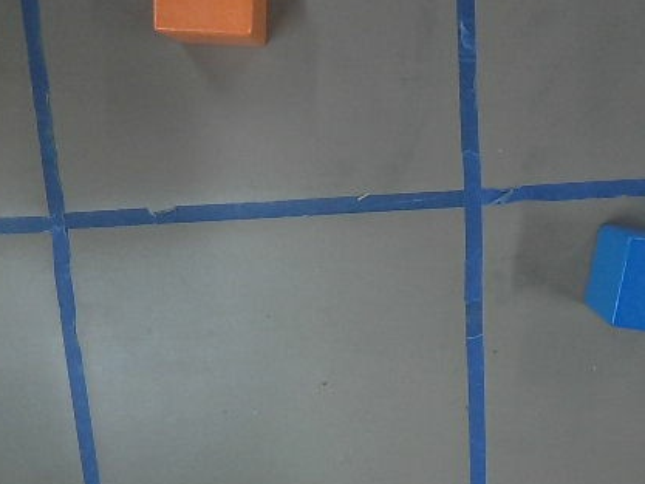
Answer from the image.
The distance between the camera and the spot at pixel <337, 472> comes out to 0.448 metres.
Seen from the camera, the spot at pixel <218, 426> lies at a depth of 0.449 metres.
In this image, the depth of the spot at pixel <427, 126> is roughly 0.414 metres.
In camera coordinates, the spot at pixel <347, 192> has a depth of 0.423 metres.
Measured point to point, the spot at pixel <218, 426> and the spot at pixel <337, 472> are 0.081 metres apart.
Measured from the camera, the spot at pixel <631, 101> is 0.405 metres away.
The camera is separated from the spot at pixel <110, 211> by 0.433 metres.
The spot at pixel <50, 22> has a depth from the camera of 0.419 metres.
